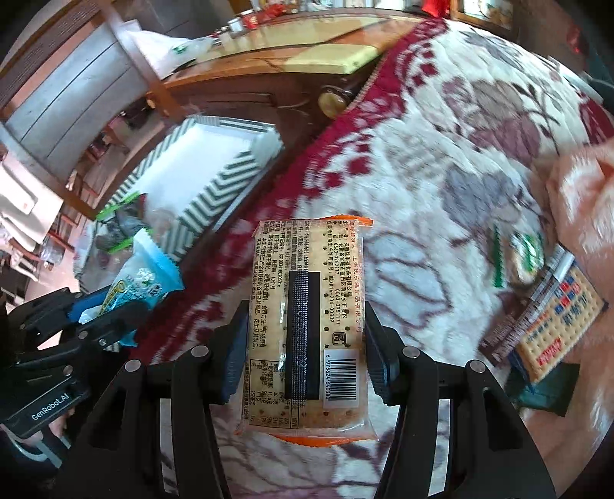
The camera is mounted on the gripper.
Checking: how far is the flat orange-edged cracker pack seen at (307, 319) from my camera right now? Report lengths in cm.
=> Close to 10.1 centimeters.
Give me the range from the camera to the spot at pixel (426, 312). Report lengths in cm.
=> Roughly 16.1 centimeters.
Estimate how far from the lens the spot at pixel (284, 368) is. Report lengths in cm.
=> 9.2 centimeters or so.
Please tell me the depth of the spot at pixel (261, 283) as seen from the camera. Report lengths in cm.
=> That's 11.1 centimeters.
